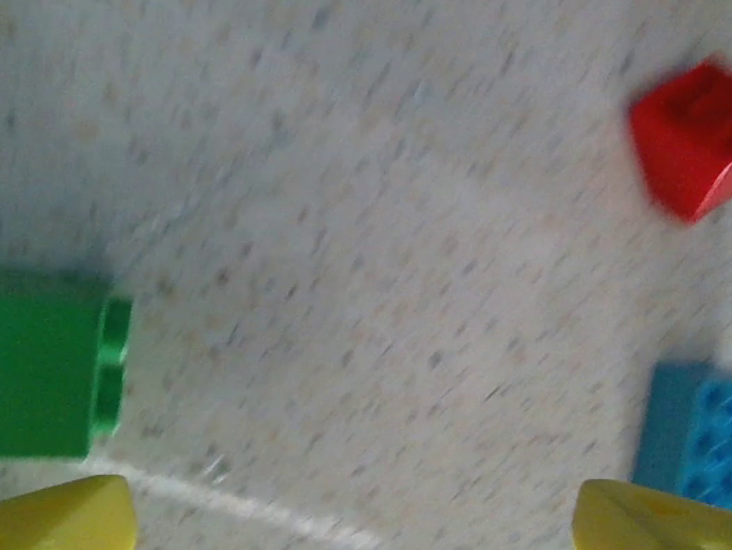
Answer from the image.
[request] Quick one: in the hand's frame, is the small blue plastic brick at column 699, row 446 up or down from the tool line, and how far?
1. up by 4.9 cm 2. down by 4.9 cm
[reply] 2
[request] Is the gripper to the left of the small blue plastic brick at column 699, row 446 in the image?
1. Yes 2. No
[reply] 1
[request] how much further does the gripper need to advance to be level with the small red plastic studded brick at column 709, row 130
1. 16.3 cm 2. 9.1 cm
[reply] 2
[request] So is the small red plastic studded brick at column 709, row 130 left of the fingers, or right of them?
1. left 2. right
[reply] 2
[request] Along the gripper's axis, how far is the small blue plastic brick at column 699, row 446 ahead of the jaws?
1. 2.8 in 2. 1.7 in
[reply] 1
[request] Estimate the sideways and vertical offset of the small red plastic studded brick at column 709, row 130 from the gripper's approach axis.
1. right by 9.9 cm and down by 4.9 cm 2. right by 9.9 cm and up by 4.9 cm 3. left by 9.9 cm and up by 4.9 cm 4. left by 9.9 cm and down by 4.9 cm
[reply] 2
